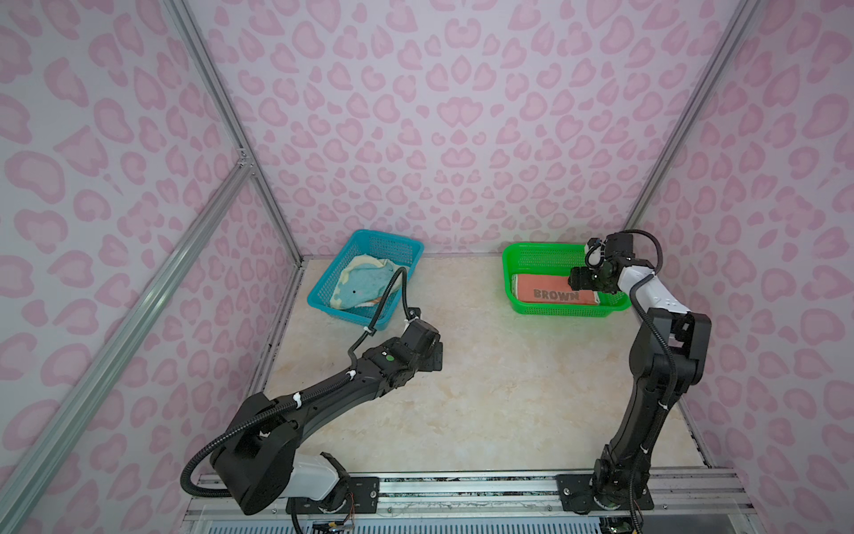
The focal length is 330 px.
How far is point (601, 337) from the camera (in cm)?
101.5
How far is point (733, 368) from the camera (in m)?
0.787
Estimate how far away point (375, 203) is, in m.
1.102
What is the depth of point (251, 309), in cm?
100.0
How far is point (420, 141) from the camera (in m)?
0.946
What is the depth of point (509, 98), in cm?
86.8
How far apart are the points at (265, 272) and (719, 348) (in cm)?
129.5
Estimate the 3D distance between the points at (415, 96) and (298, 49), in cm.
28.7
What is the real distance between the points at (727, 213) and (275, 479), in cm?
105.9
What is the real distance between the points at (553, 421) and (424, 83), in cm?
92.1
